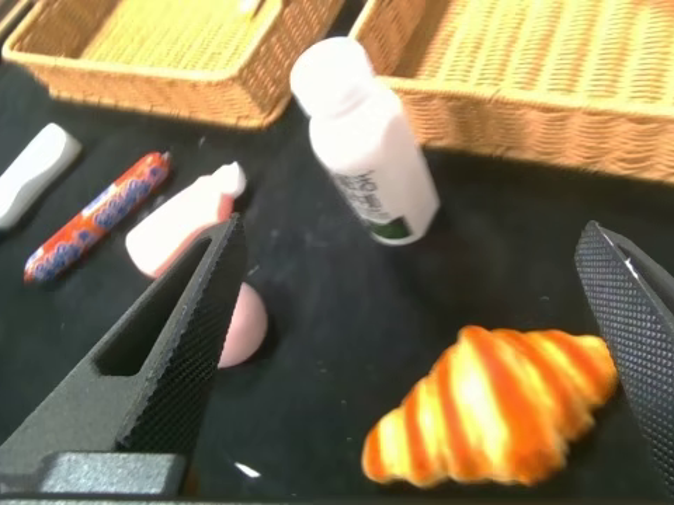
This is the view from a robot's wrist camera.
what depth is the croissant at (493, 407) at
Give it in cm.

21.8cm.

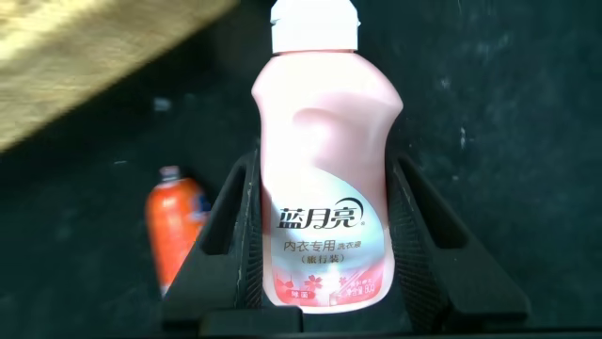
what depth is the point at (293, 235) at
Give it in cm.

10.0cm.

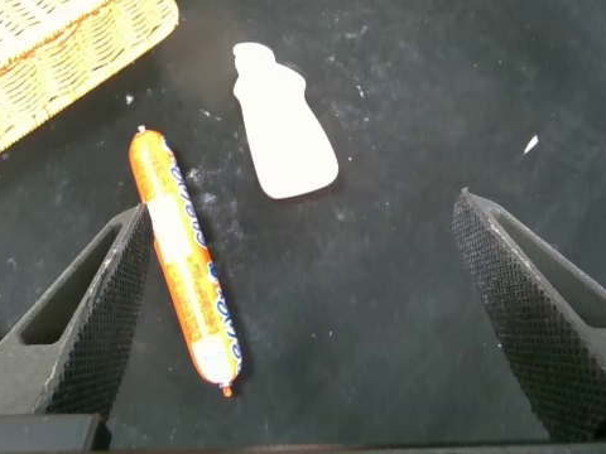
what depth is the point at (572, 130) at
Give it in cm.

36.2cm.

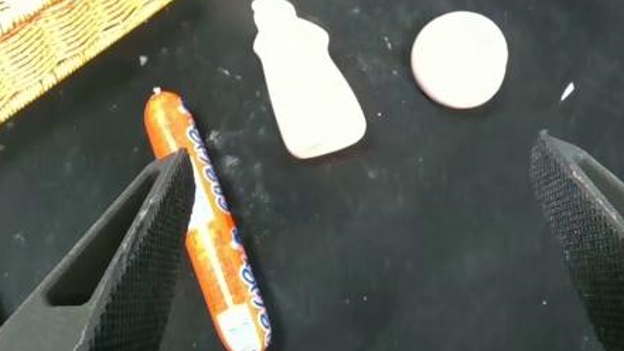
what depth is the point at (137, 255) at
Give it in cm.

8.8cm.

